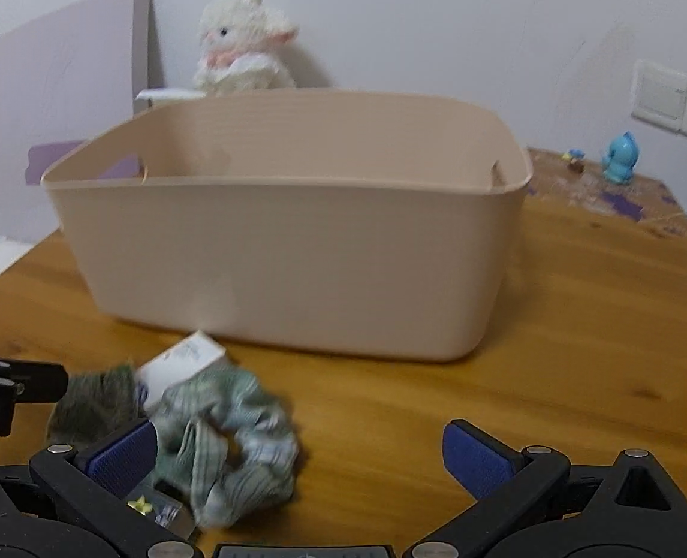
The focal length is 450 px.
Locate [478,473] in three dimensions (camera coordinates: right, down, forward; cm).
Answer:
(3.7, 5.1, 10.6)

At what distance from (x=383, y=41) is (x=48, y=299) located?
561 mm

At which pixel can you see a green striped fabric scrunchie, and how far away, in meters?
(231, 439), 0.197 meters

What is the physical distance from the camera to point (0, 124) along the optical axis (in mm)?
781

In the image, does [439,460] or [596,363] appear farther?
[596,363]

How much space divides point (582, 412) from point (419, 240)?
14.7 centimetres

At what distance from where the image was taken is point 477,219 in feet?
0.633

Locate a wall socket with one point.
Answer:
(681, 100)

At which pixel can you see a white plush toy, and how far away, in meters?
(243,46), 0.559 meters

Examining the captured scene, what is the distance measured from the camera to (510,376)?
0.256 metres

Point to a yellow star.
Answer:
[153, 507]

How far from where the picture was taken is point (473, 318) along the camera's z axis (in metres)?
0.236

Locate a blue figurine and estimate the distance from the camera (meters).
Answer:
(621,157), 0.511 meters

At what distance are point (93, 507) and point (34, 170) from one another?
1.021 meters

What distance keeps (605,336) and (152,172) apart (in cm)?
39.6

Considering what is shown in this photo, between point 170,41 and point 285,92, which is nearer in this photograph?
point 285,92

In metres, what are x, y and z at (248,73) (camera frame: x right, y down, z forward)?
(-0.124, -0.283, 0.554)

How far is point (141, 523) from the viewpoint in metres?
0.058

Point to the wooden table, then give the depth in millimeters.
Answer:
(579, 379), 253 millimeters

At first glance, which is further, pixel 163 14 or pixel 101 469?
pixel 163 14

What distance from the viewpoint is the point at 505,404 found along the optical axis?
239 mm

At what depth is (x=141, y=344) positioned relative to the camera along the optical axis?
0.918 feet

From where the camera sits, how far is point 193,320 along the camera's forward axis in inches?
10.44
